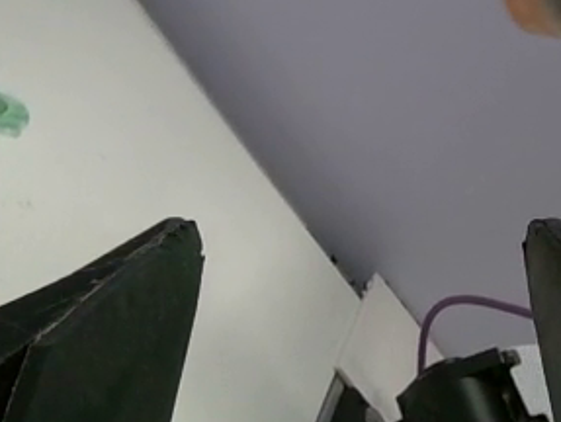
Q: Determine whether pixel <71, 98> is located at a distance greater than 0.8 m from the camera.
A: no
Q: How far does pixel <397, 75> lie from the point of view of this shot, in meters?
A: 0.720 m
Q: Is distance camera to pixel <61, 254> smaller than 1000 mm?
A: yes
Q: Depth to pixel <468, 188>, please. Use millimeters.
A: 737 mm
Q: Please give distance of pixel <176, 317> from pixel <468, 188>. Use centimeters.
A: 63.3 cm
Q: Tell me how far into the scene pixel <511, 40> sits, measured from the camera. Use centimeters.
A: 67.8 cm
